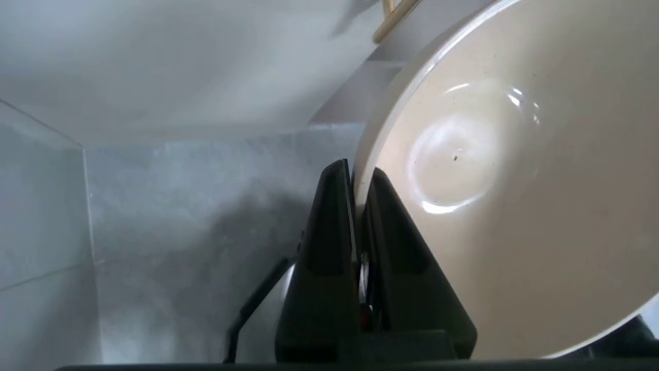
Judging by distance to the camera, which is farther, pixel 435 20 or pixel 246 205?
pixel 246 205

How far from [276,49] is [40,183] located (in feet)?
1.490

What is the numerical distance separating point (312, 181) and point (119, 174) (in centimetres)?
42.3

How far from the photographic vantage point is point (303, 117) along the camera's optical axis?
1.960 feet

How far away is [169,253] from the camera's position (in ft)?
2.379

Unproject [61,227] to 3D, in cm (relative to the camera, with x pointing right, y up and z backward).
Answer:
(-45.7, -6.2, -56.8)

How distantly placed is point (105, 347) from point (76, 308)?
13.5cm

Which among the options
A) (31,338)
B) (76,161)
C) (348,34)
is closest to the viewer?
(348,34)

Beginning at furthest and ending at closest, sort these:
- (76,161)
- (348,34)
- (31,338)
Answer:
1. (76,161)
2. (31,338)
3. (348,34)

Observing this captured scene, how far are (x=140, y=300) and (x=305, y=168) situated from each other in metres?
0.462

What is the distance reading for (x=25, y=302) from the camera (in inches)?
17.64

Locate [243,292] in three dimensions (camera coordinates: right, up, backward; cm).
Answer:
(-19.5, -23.3, -77.1)

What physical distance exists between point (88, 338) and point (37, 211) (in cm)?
28.1

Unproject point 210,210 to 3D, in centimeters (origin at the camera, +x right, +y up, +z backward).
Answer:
(-26.6, -4.5, -75.8)

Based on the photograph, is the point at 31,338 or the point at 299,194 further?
the point at 299,194

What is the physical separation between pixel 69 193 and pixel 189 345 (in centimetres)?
39.1

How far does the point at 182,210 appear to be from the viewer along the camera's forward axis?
0.740 meters

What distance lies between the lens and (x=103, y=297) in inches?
26.79

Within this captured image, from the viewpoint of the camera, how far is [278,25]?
270 mm

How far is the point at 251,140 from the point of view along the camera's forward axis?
79.9cm

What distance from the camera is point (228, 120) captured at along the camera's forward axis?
528mm

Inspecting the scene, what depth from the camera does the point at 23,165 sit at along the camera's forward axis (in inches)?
18.21
